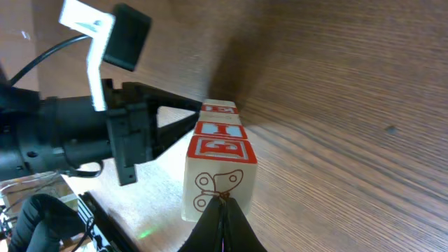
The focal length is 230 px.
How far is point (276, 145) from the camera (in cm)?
21.1
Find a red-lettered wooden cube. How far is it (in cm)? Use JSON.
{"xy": [221, 165], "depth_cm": 9.2}
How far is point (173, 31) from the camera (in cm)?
28.0
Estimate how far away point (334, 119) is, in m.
0.176
